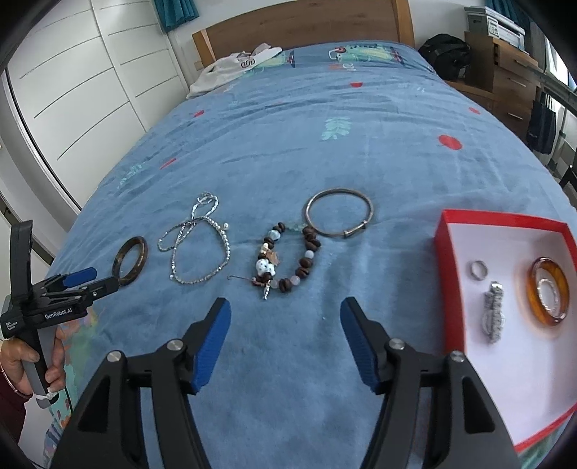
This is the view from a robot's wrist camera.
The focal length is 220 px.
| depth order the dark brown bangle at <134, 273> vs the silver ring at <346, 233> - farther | The dark brown bangle |
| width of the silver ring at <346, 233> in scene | 7.2 centimeters |
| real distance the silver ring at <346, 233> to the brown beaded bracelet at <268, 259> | 7.5 centimeters |
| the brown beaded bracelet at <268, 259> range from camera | 19.5 centimeters |
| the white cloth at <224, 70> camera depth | 96.6 centimeters |
